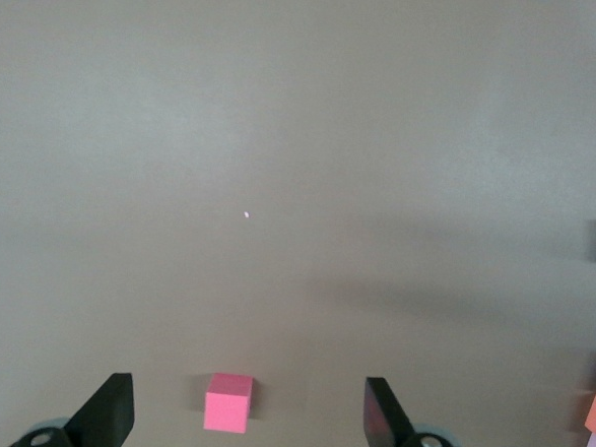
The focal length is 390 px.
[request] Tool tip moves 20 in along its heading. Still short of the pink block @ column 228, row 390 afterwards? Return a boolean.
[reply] false
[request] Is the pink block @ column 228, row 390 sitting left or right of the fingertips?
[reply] left
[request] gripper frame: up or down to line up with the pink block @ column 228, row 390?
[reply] down
